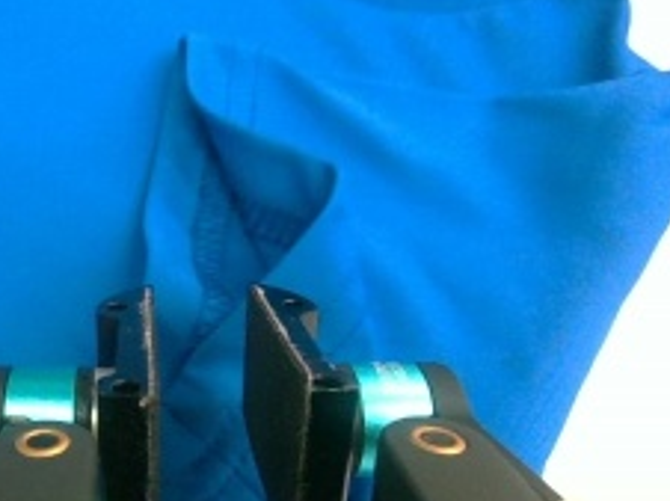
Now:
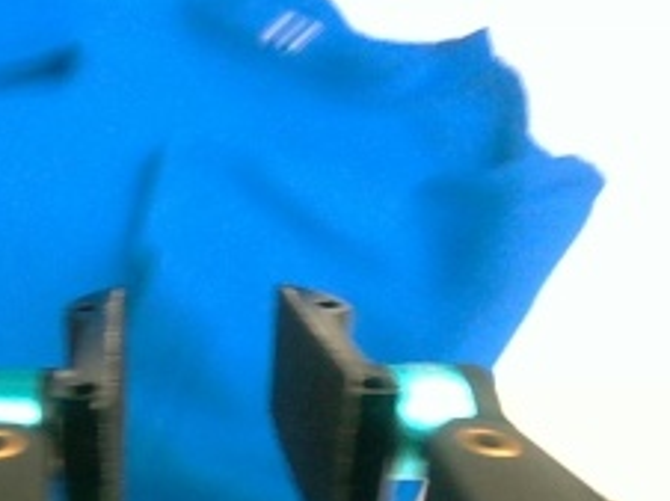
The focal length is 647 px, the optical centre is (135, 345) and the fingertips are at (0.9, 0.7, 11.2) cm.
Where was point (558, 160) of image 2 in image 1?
out of view
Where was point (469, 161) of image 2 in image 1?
[558, 66]
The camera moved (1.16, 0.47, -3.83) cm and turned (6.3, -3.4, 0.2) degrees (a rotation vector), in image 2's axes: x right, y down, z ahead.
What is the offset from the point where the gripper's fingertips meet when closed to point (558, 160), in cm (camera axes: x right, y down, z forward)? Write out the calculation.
Match in image 1: out of view, so can't triangulate
Estimated depth ≈ 19.0 cm
Right of the camera ≈ 12.6 cm
Down from the camera ≈ -5.5 cm
From the fingertips = (right, down, depth) − fingertips = (12.6, -5.5, 19.0) − (0.9, 0.7, 11.2) = (11.7, -6.2, 7.8) cm
Would closing now pinch that exact spot? no
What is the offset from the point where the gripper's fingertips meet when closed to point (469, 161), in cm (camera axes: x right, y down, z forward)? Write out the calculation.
Match in image 1: (558, 66)
Lens distortion: small
With the camera's turn undone = (558, 66) rotated by (-6.3, 3.4, -0.2) degrees = (595, 136)
Disparity in x = 595 − 469 = 126 px
Pixels from centre = 595 − 135 = 460 px
Depth = (focal length × move right − pixels from centre × move ahead) / disparity = (647 × 1.16 − 460 × (-3.83)) / 126 = (750.52 − (-1761.8)) / 126 = 2512.32 / 126 = 19.9 cm
Right of the camera = (x − centre x) × depth / focal length = (469 − 135) × 19.9 / 647 = 10.3 cm
Down from the camera = (y − centre y) × depth / focal length = (161 − 345) × 19.9 / 647 = -5.7 cm
From the fingertips = (right, down, depth) − fingertips = (10.3, -5.7, 19.9) − (0.9, 0.7, 11.2) = (9.4, -6.4, 8.7) cm
Would closing now pinch that exact spot? no
